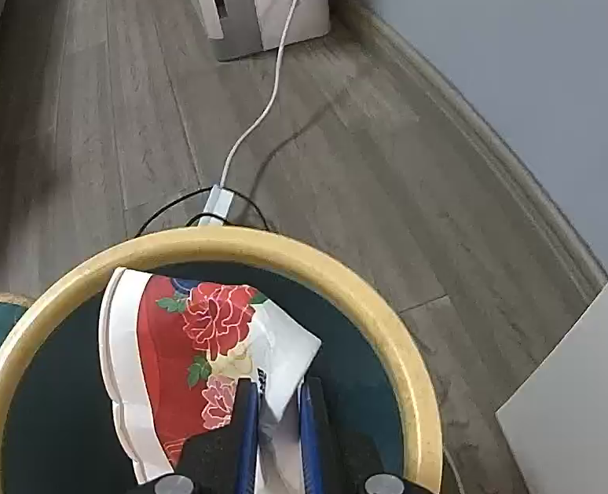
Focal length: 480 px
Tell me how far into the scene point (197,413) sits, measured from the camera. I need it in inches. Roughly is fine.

about 6 in

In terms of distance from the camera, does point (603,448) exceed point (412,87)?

no

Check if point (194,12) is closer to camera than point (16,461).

no

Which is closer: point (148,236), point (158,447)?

point (158,447)

